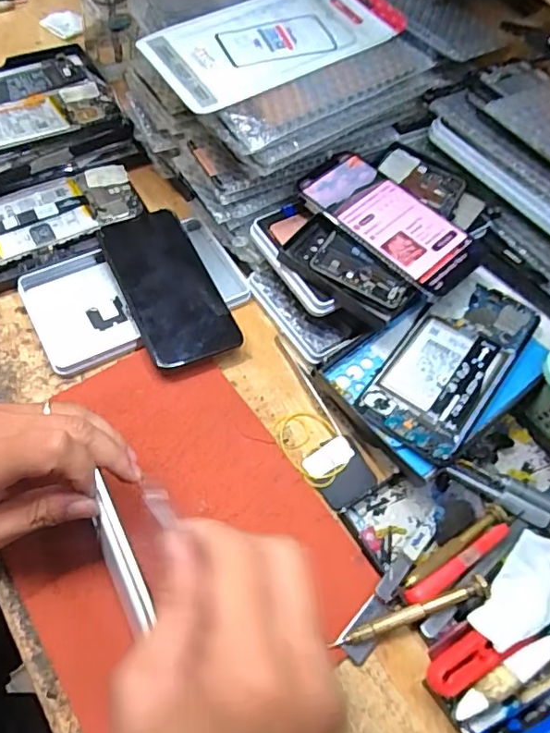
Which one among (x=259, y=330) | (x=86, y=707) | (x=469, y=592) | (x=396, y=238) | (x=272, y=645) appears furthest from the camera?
(x=259, y=330)

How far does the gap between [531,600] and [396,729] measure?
0.11 metres

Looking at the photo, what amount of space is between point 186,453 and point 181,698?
0.21 metres

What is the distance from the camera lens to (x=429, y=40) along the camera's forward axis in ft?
1.48

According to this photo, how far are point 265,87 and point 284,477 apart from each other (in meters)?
0.29

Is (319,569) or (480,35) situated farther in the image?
(480,35)

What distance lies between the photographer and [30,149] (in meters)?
0.45

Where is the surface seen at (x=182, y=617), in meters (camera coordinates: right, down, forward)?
(-0.039, 0.101, 0.216)

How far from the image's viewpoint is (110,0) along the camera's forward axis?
0.50 m

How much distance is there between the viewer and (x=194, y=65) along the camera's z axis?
382mm

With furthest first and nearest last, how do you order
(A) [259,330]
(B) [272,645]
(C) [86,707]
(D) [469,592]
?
(A) [259,330]
(D) [469,592]
(C) [86,707]
(B) [272,645]

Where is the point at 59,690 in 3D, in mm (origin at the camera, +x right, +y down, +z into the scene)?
(-130, 193, 308)

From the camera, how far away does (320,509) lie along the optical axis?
0.39 metres

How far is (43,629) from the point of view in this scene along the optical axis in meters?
0.32

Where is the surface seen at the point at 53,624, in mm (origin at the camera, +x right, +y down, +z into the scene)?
(-140, 161, 320)

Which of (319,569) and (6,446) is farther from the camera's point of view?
(319,569)

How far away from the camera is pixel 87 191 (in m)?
0.47

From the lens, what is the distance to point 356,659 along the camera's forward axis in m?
0.36

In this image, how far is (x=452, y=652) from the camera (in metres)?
0.35

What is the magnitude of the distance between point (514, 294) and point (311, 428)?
0.20 m

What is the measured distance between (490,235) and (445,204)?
0.164 feet

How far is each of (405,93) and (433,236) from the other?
116 mm

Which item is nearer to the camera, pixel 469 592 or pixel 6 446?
pixel 6 446
